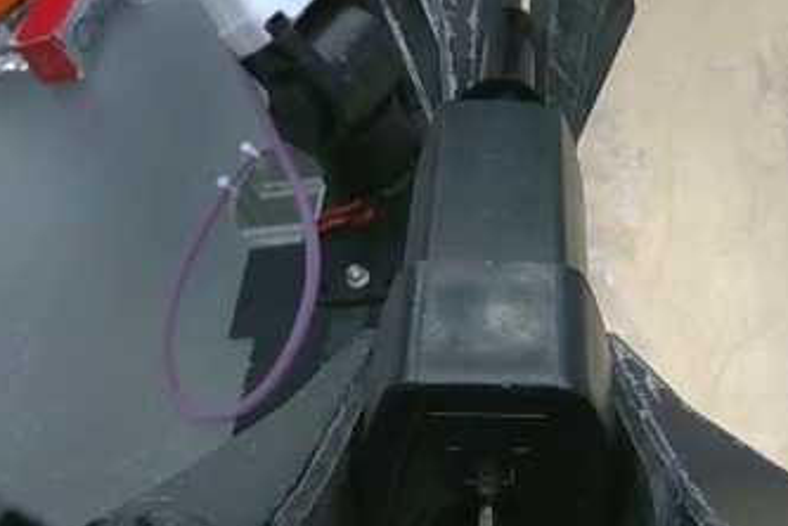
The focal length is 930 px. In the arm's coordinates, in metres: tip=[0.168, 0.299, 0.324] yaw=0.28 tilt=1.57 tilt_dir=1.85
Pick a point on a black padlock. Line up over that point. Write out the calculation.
Black padlock: at (495, 223)
Spot straight below the gripper: (492, 349)
Gap right in the image ≈ 0.012 m
Gap up in the image ≈ -0.013 m, ignoring height (the point only appears above the landing spot because of the viewpoint)
Image right, in the arm's axes = (cos(yaw), sin(yaw)) = (cos(0.28), sin(0.28)) = (0.961, 0.276)
Image up, in the arm's axes = (-sin(yaw), cos(yaw)) = (-0.276, 0.961)
Move = gap right * image right + gap up * image up = 0.012 * (0.961, 0.276) + (-0.013) * (-0.276, 0.961) = (0.015, -0.009) m
Goal = tip + move = (0.168, 0.299) + (0.015, -0.009) = (0.183, 0.290) m
Length of the move = sqrt(0.015^2 + (-0.009)^2) = 0.017 m
Lined up already (within 0.02 m)? 0.017 < 0.02, so yes
